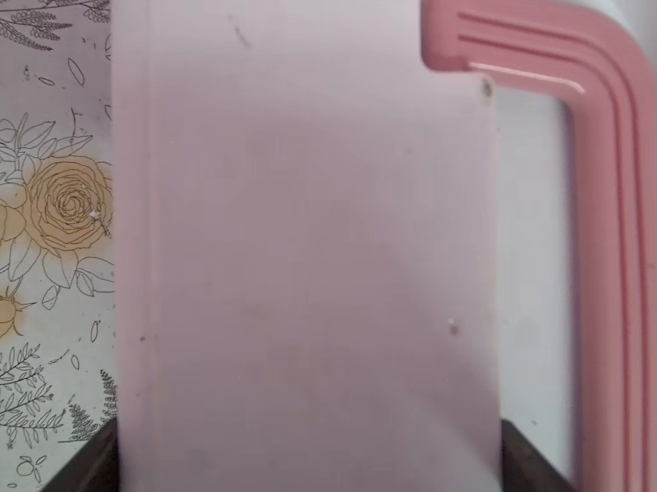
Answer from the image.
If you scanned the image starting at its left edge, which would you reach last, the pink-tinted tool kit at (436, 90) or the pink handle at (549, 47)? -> the pink handle
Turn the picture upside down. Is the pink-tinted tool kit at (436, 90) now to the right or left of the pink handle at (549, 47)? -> right
